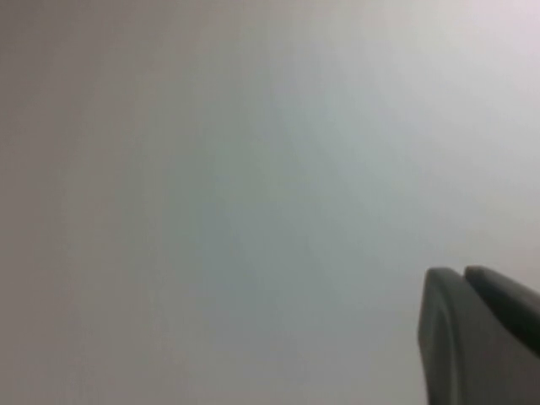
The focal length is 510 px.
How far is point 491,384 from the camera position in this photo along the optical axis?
47mm

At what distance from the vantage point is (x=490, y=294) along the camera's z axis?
0.302 ft

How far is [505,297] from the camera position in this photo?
91mm

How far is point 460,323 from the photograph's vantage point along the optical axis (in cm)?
7.6

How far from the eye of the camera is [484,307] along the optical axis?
0.085 metres

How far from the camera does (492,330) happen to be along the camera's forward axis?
0.072m
